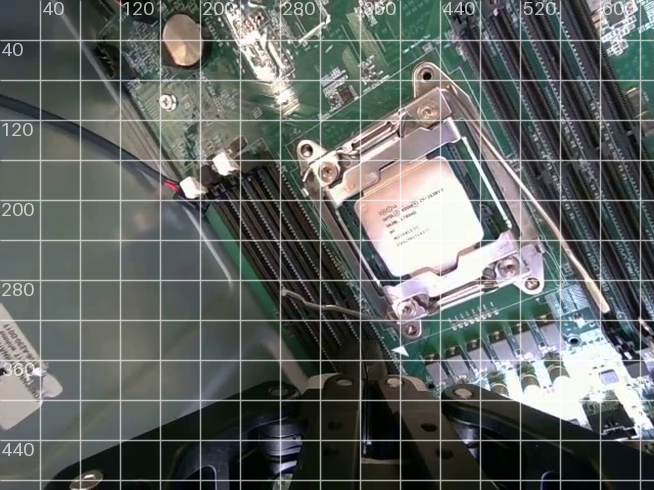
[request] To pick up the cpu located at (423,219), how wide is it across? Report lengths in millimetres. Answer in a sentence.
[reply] I'd estimate 43 millimeters.
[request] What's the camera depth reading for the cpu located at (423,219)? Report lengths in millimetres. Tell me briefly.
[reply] Roughly 164 millimeters from the viewpoint.
